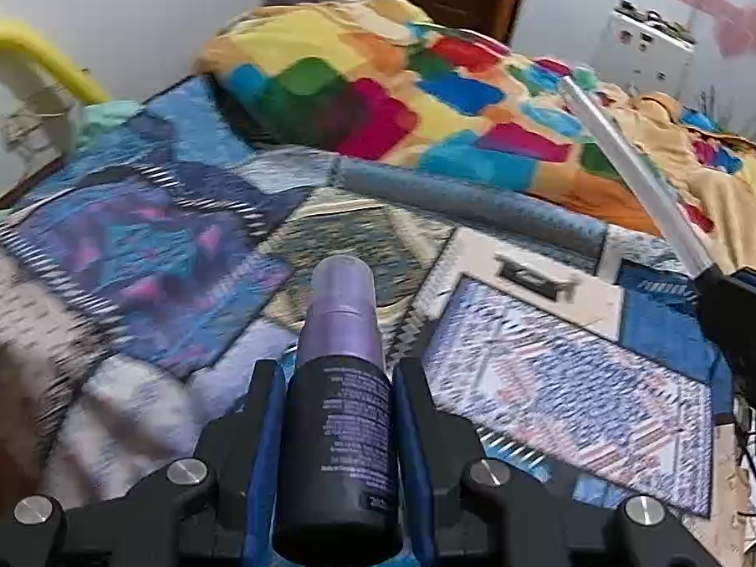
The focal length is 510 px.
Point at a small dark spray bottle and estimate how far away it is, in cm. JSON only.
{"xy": [337, 444], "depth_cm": 9.5}
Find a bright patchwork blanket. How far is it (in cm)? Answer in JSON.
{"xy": [423, 93], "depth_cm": 82.7}
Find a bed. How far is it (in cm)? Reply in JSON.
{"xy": [140, 242], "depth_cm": 46.0}
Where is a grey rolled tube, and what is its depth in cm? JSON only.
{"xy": [472, 201], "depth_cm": 66.1}
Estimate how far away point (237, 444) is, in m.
0.09
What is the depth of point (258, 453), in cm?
8.6
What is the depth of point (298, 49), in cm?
79.6
